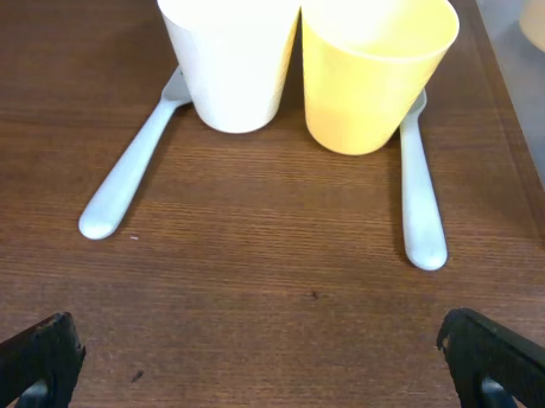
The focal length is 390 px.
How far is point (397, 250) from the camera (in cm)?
21.1
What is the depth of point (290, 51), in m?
0.216
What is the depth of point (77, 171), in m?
0.240
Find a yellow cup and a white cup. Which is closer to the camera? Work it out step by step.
Yellow cup: pixel (380, 24), depth ≈ 22.3 cm
White cup: pixel (240, 51), depth ≈ 19.1 cm
Comparison: 19.1 < 22.3
Answer: white cup
